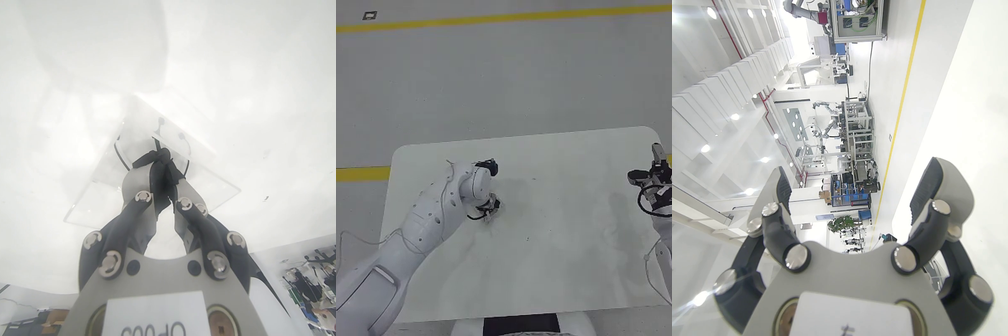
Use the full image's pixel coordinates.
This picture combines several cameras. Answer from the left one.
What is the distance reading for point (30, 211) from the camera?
15.7 centimetres

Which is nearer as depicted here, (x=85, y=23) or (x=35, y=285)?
(x=85, y=23)

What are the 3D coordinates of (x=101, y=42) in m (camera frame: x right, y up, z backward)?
(-0.038, 0.071, -0.080)

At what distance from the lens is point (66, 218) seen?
0.566 ft

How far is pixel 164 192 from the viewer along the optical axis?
4.39 inches

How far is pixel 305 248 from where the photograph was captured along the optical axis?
2543mm

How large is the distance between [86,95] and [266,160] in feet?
0.573

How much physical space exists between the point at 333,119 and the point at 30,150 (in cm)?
26.4

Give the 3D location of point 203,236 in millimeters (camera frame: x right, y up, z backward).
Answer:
(18, -35, -73)

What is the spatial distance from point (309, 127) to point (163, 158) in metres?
0.136

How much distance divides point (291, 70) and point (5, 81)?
18.7cm

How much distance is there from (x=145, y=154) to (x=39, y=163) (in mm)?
93

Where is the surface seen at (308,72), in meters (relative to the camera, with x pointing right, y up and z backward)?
(0.100, 0.069, -0.102)

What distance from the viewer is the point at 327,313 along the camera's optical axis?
119.53 inches

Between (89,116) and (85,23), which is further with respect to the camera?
(89,116)

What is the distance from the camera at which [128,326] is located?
0.148 ft

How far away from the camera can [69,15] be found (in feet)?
0.236

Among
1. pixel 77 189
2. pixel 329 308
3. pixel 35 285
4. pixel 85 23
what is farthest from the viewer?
pixel 329 308

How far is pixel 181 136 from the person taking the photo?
0.122m

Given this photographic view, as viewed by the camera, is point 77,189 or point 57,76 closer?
point 57,76

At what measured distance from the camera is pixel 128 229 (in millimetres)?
72

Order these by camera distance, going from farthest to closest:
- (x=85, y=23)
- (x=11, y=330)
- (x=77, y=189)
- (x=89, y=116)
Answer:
(x=11, y=330) → (x=77, y=189) → (x=89, y=116) → (x=85, y=23)

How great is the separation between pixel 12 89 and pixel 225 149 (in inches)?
6.46
